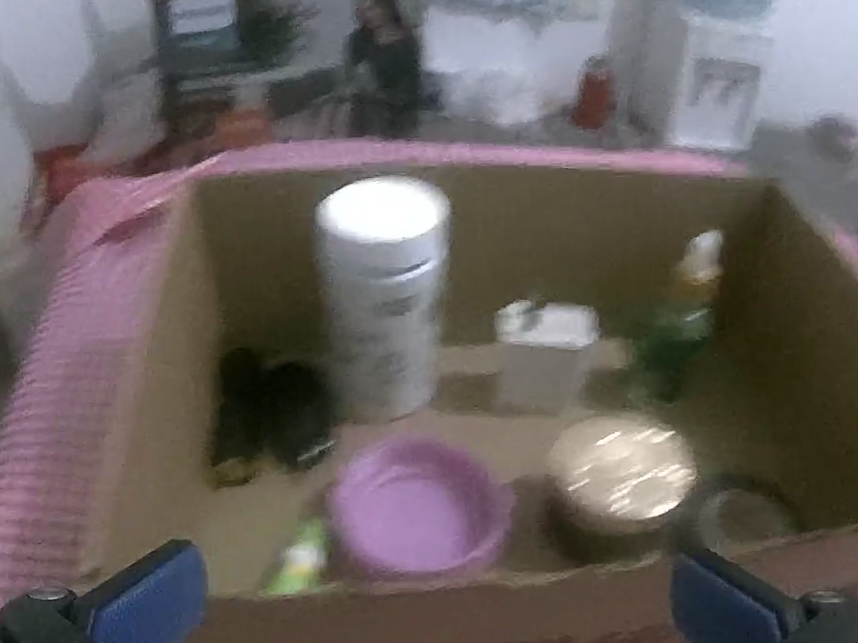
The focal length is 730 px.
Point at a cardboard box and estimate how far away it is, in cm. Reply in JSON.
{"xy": [820, 392], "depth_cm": 32.2}
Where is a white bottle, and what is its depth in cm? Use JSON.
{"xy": [379, 230], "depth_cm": 28.8}
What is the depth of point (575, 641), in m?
0.21
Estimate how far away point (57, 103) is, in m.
1.27
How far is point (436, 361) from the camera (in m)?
0.39
